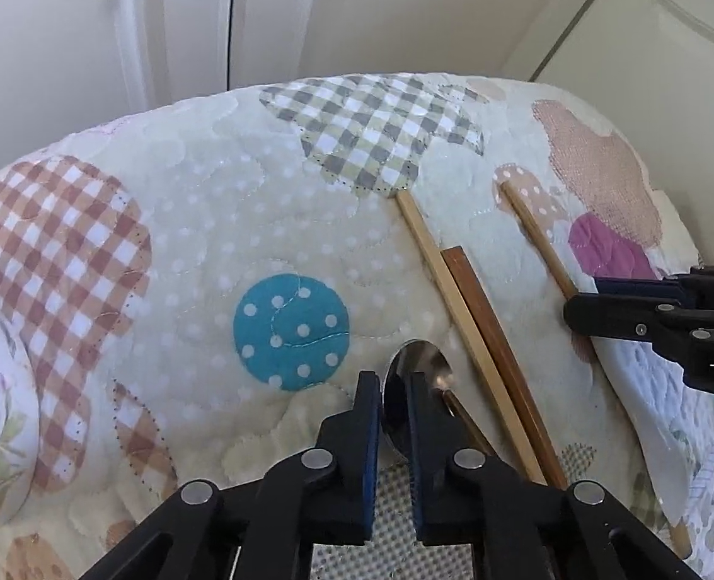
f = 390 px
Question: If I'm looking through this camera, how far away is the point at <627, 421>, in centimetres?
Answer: 14.8 centimetres

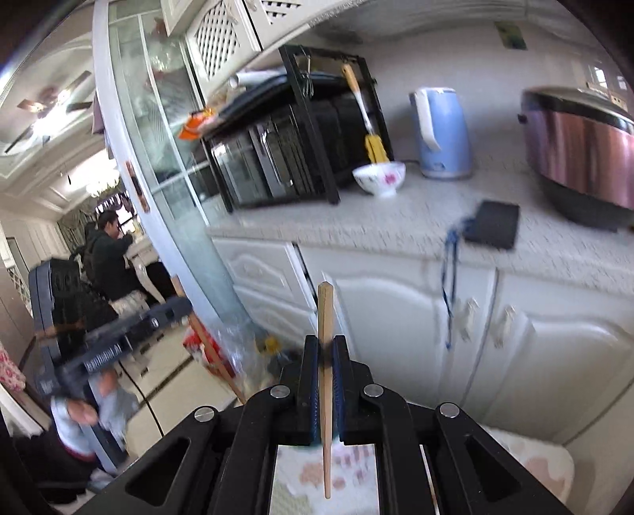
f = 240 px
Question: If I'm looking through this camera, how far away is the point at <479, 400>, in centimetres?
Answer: 49.4 centimetres

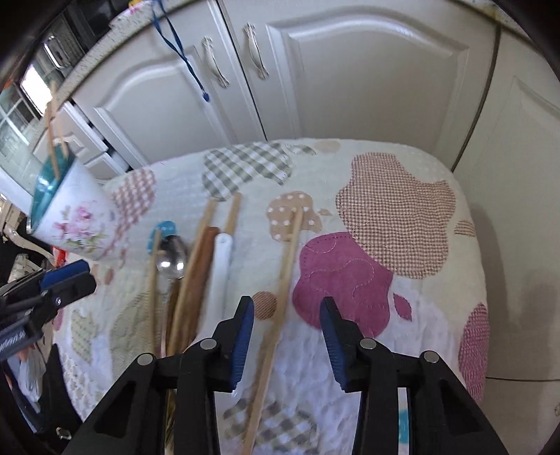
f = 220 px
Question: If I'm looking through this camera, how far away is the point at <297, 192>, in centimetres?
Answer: 19.2 centimetres

